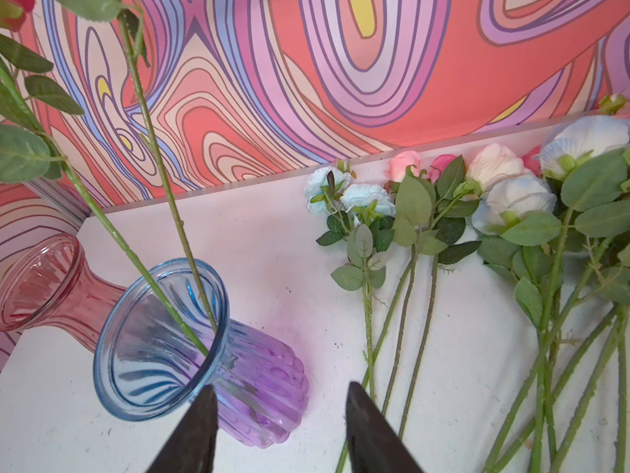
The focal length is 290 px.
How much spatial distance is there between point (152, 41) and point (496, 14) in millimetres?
481

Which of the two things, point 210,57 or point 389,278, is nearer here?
point 389,278

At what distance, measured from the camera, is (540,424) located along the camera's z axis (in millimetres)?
283

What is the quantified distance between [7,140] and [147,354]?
0.512 feet

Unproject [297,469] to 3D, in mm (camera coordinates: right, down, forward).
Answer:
(-20, 231, 309)

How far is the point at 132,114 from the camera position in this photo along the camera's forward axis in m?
0.501

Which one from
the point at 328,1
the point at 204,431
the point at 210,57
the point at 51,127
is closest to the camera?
the point at 204,431

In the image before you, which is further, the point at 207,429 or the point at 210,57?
the point at 210,57

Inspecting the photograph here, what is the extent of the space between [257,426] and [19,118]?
0.958 ft

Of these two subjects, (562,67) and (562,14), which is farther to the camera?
(562,67)

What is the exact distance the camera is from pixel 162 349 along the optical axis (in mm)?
211

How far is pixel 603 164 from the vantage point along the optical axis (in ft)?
1.084

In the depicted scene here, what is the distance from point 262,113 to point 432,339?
41.8 cm

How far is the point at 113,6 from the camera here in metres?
0.136

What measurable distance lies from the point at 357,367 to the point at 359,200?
204 mm

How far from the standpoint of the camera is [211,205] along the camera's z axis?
57.3 cm

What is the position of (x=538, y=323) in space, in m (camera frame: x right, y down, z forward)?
(0.215, 0.079, 0.318)

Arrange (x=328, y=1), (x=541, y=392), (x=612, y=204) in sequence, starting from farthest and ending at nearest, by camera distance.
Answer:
(x=328, y=1), (x=612, y=204), (x=541, y=392)

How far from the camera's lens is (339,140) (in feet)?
1.798

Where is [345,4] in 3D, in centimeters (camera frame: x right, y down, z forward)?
(3.7, -29.0, 39.2)

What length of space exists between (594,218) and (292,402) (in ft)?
1.132

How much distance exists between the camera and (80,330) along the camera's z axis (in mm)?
277

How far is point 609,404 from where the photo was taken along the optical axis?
29.8 centimetres
